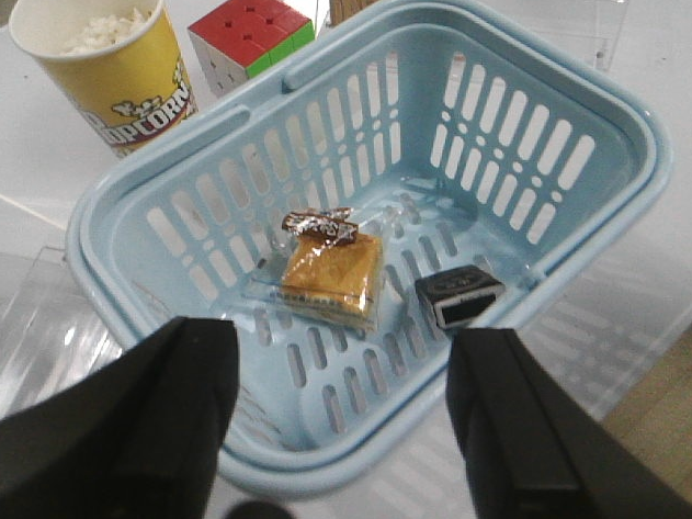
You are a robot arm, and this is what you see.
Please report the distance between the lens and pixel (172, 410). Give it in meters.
0.087 m
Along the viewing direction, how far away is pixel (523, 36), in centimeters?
35.2 cm
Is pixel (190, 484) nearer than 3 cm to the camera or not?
No
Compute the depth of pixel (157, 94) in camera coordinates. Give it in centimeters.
45.1 cm
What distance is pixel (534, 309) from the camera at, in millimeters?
265 mm
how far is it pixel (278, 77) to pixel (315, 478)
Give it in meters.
0.246 m
